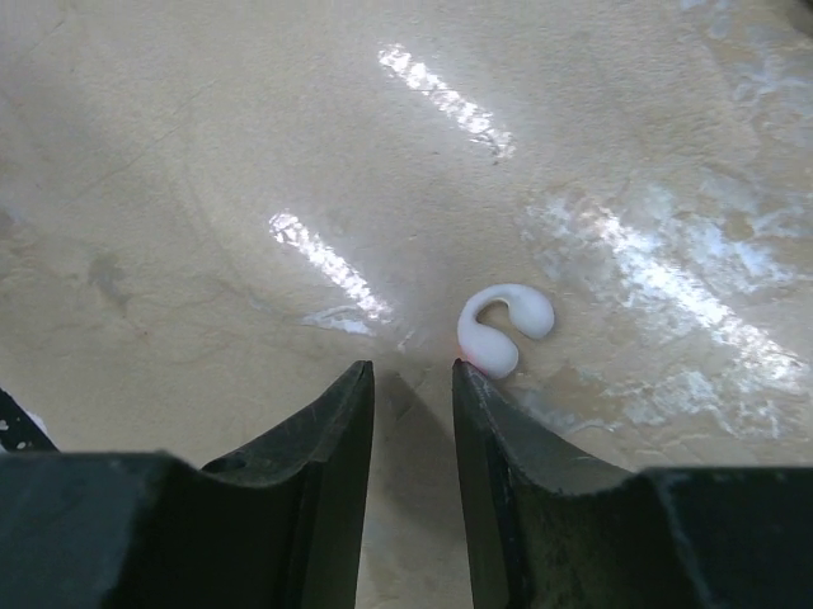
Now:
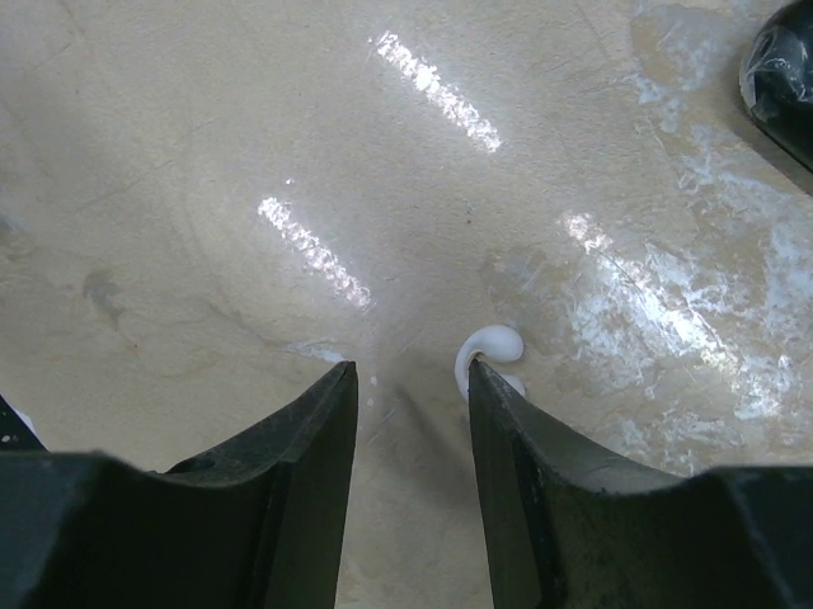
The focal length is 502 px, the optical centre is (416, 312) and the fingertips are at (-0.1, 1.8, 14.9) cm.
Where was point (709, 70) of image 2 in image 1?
out of view
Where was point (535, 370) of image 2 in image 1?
[581, 322]
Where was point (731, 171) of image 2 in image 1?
[795, 75]
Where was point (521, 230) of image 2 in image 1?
[555, 166]
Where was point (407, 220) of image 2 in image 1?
[427, 168]
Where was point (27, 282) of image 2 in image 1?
[31, 275]
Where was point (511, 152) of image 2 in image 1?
[538, 82]
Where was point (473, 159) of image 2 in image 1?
[495, 93]
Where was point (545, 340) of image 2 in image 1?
[590, 287]
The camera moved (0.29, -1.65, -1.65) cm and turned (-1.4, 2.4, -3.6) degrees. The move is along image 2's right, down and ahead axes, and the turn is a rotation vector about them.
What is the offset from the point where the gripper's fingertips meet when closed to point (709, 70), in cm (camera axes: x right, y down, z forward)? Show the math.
Same point in image 1: out of view, so can't triangulate
Depth ≈ 14.3 cm
Right of the camera ≈ 8.5 cm
Down from the camera ≈ -7.0 cm
Offset = (right, down, depth) - fingertips = (8.5, -7.0, 14.3) - (-0.1, 1.8, 14.9) = (8.6, -8.8, -0.6) cm
Between the fingers? no
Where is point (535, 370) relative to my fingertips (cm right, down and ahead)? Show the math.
Same point in image 1: (581, 322)
Lens distortion: small
Without the rotation = (581, 322) rotated by (1.4, -2.4, 3.6) degrees = (557, 319)
Shift in y = 319 - 370 = -51 px
Pixels from centre = 319 - 312 = 7 px
Depth = (focal length * move down - pixels from centre * move ahead) / shift = (502 * (-1.65) - 7 * (-1.65)) / (-51) = (-828.3 - (-11.55)) / (-51) = -816.75 / (-51) = 16.0 cm
Right of the camera = (x - centre x) * depth / focal length = (535 - 416) * 16.0 / 502 = 3.8 cm
Down from the camera = (y - centre y) * depth / focal length = (370 - 312) * 16.0 / 502 = 1.8 cm
Offset = (right, down, depth) - fingertips = (3.8, 1.8, 16.0) - (-0.1, 1.8, 14.9) = (3.9, 0.0, 1.1) cm
Between the fingers? maybe
